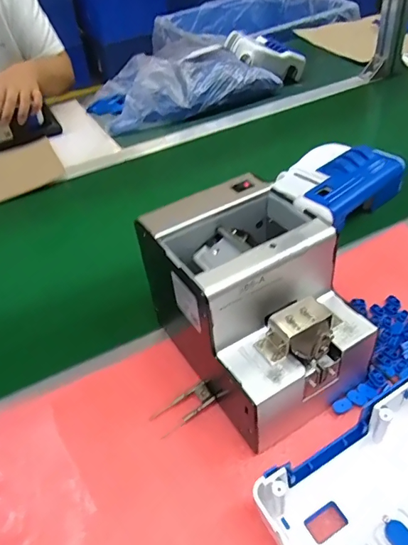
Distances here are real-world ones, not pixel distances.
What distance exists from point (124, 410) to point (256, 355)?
0.137m

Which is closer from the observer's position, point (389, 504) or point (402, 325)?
point (389, 504)

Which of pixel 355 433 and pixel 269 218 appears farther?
pixel 269 218

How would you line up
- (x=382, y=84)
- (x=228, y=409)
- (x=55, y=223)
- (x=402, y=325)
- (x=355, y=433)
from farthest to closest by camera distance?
(x=382, y=84) → (x=55, y=223) → (x=402, y=325) → (x=228, y=409) → (x=355, y=433)

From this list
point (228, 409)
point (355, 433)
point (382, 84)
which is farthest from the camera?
point (382, 84)

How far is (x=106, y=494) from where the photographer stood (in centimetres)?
34.0

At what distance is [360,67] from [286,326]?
911 millimetres

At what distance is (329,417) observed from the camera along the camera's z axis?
379mm

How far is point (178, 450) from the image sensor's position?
366 mm

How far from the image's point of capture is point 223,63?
3.056 feet

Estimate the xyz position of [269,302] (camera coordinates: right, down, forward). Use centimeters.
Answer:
(5.4, 2.4, 35.9)

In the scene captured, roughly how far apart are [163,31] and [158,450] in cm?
145.5

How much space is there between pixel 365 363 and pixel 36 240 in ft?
1.920

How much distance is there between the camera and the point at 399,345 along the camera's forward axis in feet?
1.363

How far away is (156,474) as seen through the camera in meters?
0.352

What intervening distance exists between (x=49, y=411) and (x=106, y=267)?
0.447m

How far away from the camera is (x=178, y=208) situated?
38.2 centimetres

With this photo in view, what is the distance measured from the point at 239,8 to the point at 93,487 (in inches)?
68.42

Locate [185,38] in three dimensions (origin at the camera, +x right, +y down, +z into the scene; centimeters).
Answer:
(-5.9, -72.8, 136.4)

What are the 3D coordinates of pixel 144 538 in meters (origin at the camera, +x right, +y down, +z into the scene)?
(-0.043, 0.192, 0.316)

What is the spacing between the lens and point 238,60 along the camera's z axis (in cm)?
95.4

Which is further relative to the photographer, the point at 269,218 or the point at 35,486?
the point at 269,218

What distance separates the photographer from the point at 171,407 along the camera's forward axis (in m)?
0.393
